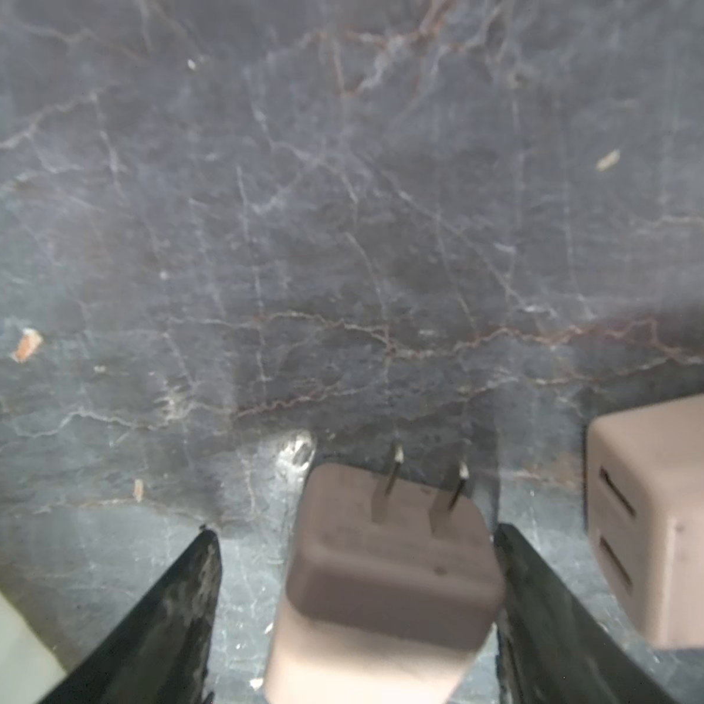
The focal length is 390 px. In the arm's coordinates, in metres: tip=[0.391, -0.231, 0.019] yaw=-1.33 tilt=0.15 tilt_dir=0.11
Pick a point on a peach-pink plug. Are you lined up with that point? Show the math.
Peach-pink plug: at (390, 562)
Going straight down, the gripper lands at: (348, 566)
Gap right in the image ≈ 0.007 m
Gap up in the image ≈ 0.020 m
Image right, in the arm's axes = (cos(yaw), sin(yaw)) = (cos(-1.33), sin(-1.33)) = (0.238, -0.971)
Image up, in the arm's axes = (-sin(yaw), cos(yaw)) = (0.971, 0.238)
Move = gap right × image right + gap up × image up = 0.007 × (0.238, -0.971) + 0.020 × (0.971, 0.238) = (0.021, -0.002) m
Target = tip + move = (0.391, -0.231) + (0.021, -0.002) = (0.412, -0.233) m
Length of the move = √(0.021² + (-0.002)²) = 0.021 m
Lined up (within 0.02 m)? 0.021 ≥ 0.02, so no
